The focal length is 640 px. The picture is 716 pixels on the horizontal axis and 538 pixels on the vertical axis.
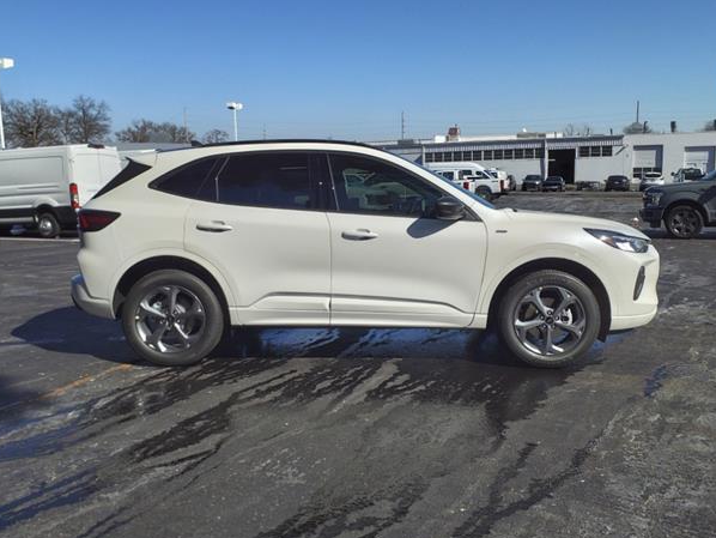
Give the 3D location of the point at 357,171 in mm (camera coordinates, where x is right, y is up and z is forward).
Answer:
(-4, 779, 5106)

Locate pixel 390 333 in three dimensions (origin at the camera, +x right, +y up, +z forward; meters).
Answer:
(0.33, -0.64, 6.28)

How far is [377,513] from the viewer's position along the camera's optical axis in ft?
9.91

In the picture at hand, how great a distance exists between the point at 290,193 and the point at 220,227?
61 centimetres

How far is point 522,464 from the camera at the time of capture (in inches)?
136

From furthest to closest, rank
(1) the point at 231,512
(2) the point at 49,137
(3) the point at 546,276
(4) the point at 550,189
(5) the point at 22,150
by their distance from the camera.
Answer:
1. (2) the point at 49,137
2. (4) the point at 550,189
3. (5) the point at 22,150
4. (3) the point at 546,276
5. (1) the point at 231,512

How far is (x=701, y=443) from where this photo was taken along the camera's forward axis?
365 cm

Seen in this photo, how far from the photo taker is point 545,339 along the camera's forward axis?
16.3ft

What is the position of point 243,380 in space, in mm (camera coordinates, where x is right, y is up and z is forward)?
(-894, -871, 4989)

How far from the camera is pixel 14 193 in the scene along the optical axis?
1761 cm

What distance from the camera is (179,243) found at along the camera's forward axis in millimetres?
5118

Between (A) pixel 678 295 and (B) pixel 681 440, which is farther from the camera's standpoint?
(A) pixel 678 295

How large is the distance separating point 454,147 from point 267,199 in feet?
215

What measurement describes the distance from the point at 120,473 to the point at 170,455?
30 cm

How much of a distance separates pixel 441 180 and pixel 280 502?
285cm

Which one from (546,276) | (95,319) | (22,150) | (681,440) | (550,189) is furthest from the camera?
(550,189)

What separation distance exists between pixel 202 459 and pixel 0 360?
10.8ft

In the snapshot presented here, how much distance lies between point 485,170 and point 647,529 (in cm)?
3896

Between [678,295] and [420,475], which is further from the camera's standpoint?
[678,295]

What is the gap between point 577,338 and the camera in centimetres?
492

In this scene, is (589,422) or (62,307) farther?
(62,307)

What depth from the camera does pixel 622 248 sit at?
4883 mm

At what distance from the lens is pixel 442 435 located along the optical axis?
12.7 feet
